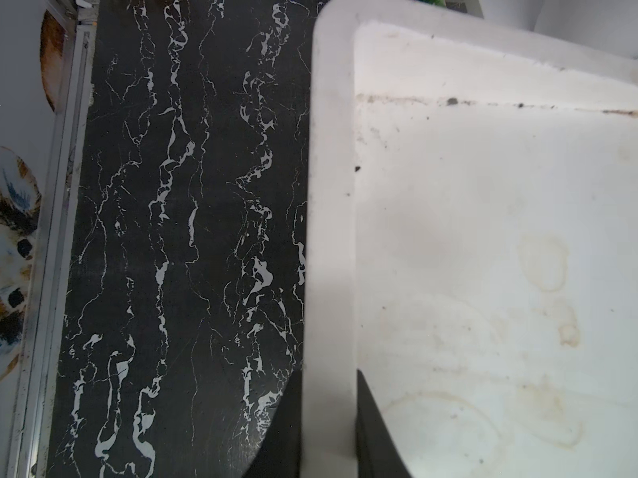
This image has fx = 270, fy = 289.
### Depth estimate for the point at [62, 426], please. Reply in plain English.
It's about 312 mm away.

### What's nearer the camera in this picture, the point at [618, 221] or the point at [172, 427]? Reply in plain English.
The nearer one is the point at [618, 221].

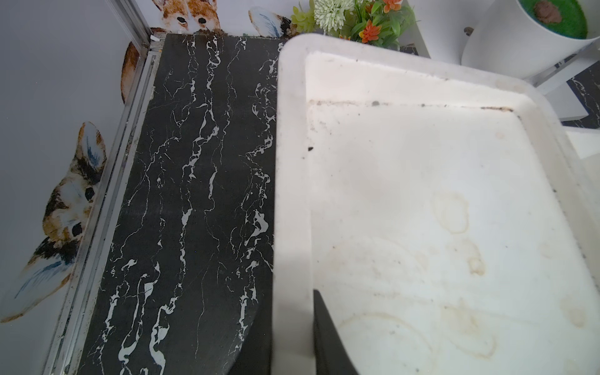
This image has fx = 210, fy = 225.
### Depth estimate for the point at [358, 17], please. Reply in plain English.
It's about 312 mm away.

### What's nearer the camera in this picture, the point at [387, 57] or the point at [131, 128]? Reply in plain English.
The nearer one is the point at [387, 57].

